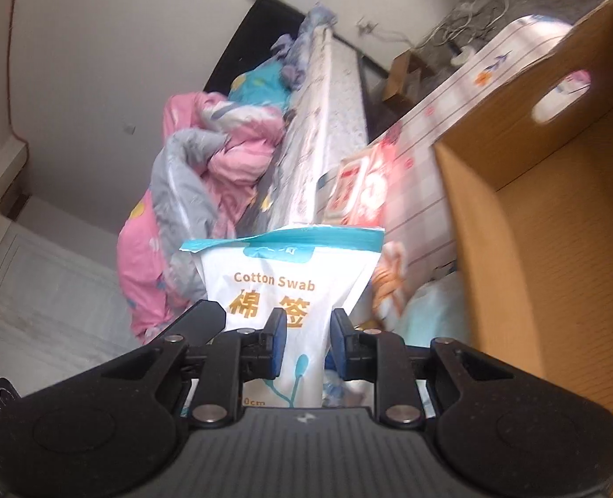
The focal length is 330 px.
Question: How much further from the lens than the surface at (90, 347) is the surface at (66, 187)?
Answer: 57.1 cm.

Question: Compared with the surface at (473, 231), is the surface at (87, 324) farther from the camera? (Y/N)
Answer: Y.

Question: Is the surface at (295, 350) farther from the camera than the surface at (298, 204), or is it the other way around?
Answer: The surface at (298, 204).

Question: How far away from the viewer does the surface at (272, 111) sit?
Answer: 116.0 cm.

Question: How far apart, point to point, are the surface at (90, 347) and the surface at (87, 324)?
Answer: 20.9 cm.

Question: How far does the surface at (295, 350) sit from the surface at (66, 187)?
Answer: 375.9 cm.

